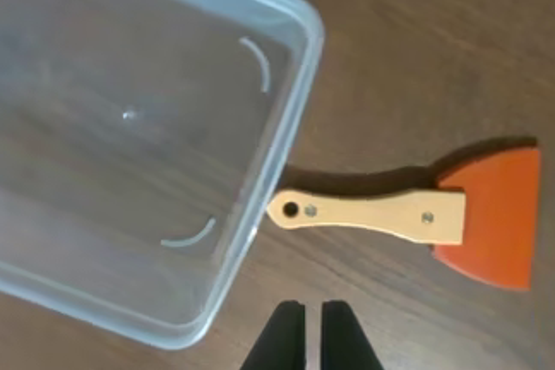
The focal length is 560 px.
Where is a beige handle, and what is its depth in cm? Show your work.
Location: (417, 214)
Opposite edges: (269, 217), (463, 217)
Size in pixels = 463 − 269 = 194 px
Real size ≈ 12.7 cm
Distance from the camera = focal length × real size / size in pixels = 560 × 12.7 / 194 = 36.7 cm
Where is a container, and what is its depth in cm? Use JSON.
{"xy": [40, 76], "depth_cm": 36.2}
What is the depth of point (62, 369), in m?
0.37
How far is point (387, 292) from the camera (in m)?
0.38
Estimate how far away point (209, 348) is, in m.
0.37
